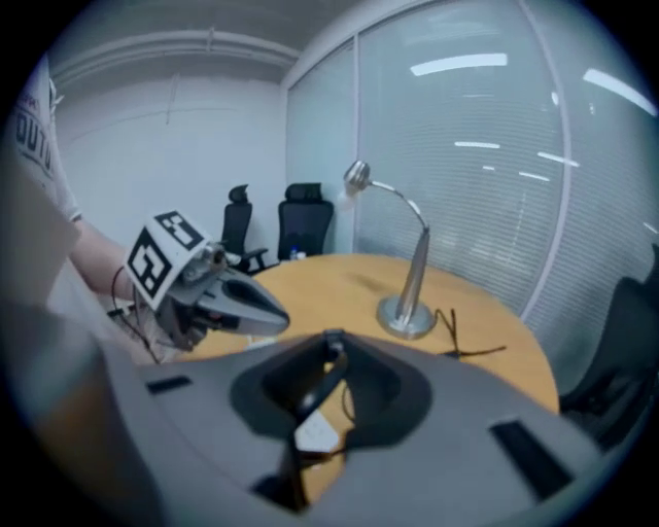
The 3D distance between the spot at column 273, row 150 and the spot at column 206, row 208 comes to 3 feet.
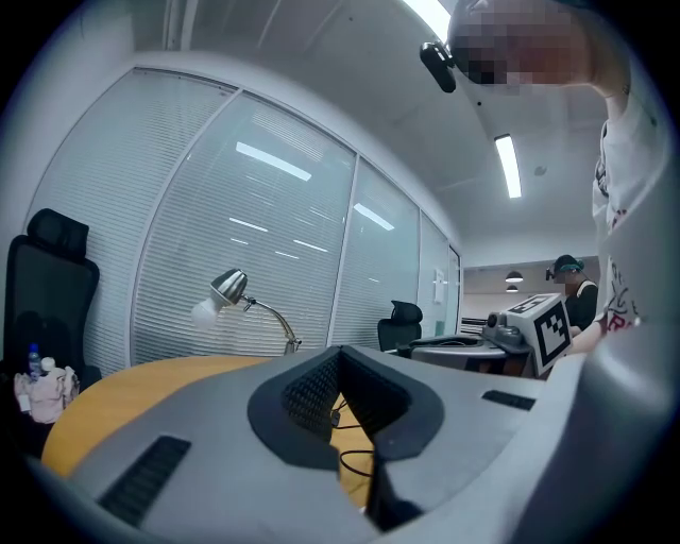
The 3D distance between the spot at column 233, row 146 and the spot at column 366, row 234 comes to 4 feet.
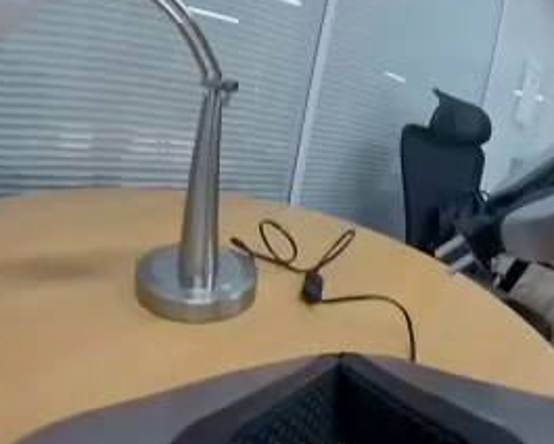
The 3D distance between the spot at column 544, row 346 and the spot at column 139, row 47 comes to 3 feet.
